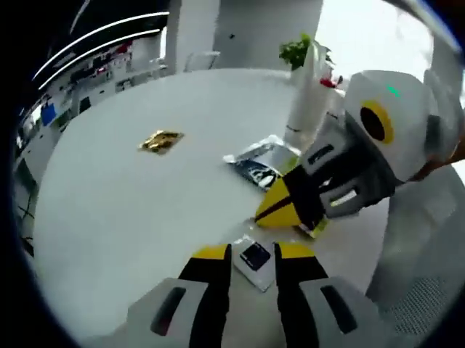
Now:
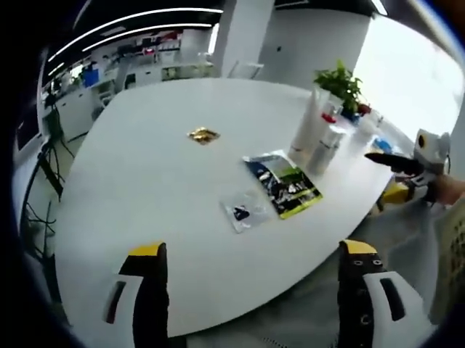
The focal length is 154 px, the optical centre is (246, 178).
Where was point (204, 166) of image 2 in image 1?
[170, 188]
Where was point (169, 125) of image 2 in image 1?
[118, 140]
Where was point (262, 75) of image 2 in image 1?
[220, 63]
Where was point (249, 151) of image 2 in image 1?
[229, 147]
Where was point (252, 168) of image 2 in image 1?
[243, 171]
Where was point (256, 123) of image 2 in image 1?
[229, 109]
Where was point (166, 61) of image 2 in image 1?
[119, 74]
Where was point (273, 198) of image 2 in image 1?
hidden
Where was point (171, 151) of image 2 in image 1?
[122, 176]
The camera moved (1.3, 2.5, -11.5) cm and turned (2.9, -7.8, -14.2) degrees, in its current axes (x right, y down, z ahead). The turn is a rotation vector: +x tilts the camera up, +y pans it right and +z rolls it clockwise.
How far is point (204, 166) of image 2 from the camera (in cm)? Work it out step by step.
Match in image 1: (170, 188)
Lens distortion: too large to triangulate
Depth by eye ≈ 30.3 cm
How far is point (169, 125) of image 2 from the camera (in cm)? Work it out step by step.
Match in image 1: (118, 140)
Lens distortion: too large to triangulate
Depth by eye ≈ 39.0 cm
